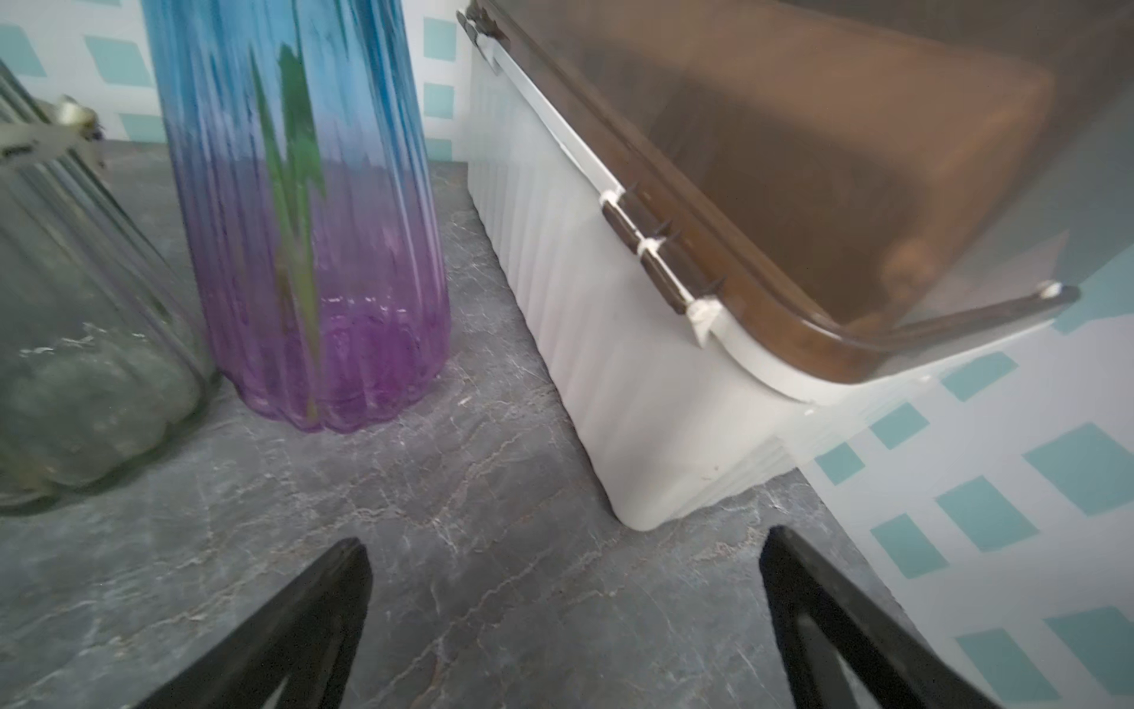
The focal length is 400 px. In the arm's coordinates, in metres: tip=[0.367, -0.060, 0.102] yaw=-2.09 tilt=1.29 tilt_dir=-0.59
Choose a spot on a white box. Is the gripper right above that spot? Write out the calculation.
White box: at (613, 367)
Spot straight below the gripper: (507, 660)
Offset right in the picture ≈ 0.029 m
Offset up in the picture ≈ 0.087 m
Picture right, in the arm's axes = (cos(yaw), sin(yaw)) = (cos(-2.09), sin(-2.09)) = (-0.496, -0.868)
Picture up, in the arm's axes = (-sin(yaw), cos(yaw)) = (0.868, -0.496)
Move = offset right × picture right + offset up × picture up = 0.029 × (-0.496, -0.868) + 0.087 × (0.868, -0.496) = (0.061, -0.068) m
Target = tip + move = (0.367, -0.060) + (0.061, -0.068) = (0.428, -0.128) m
Length of the move = √(0.061² + (-0.068)²) = 0.091 m
Lined up (within 0.02 m)? 0.091 ≥ 0.02, so no
